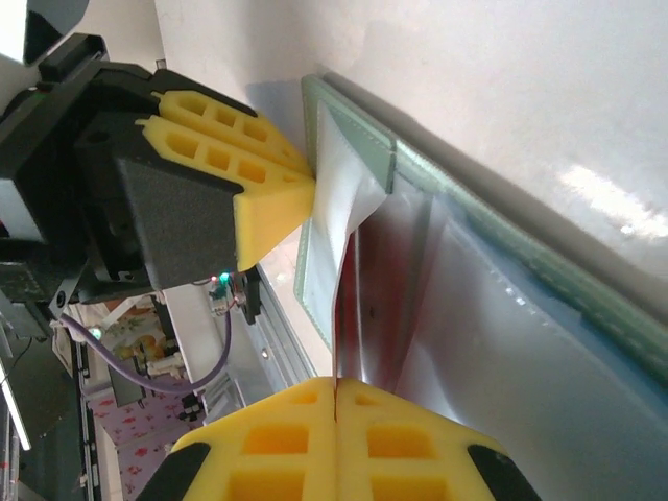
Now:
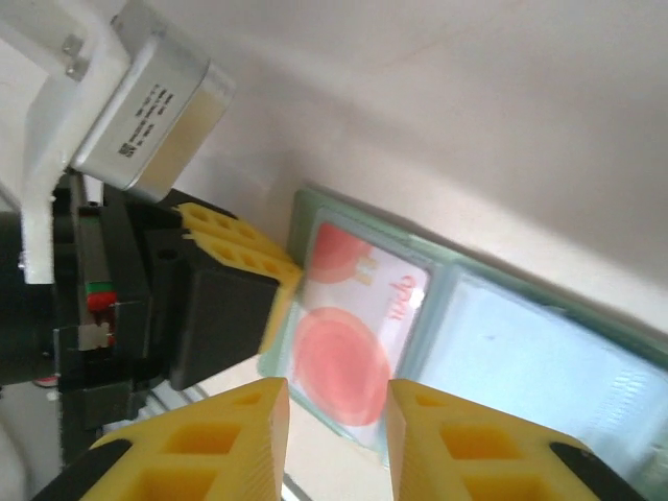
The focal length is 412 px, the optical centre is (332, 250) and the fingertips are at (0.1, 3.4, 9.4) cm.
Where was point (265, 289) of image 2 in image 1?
[215, 194]
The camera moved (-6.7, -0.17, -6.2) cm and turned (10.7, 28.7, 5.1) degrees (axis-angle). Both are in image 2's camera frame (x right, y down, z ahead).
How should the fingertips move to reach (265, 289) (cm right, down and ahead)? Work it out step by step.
Same point in image 1: (215, 194)
Lens distortion: small
Without the rotation = (215, 194) rotated by (-10.7, -28.7, -5.1) degrees = (-75, 293)
Shift in x = -75 - 265 = -340 px
Pixels from centre = -75 - 332 = -407 px
Depth = (focal length · move right - pixels from centre · move ahead) / shift = (412 · (-6.7) - (-407) · (-6.2)) / (-340) = (-2760.4 - 2523.4) / (-340) = -5283.8 / (-340) = 15.5 cm
Right of the camera = (x - centre x) · depth / focal length = (265 - 332) · 15.5 / 412 = -2.5 cm
Down from the camera = (y - centre y) · depth / focal length = (289 - 250) · 15.5 / 412 = 1.5 cm
Offset = (right, down, depth) - fingertips = (-2.5, 1.5, 15.5) - (0.1, 3.4, 9.4) = (-2.6, -1.9, 6.1) cm
Between the fingers? no
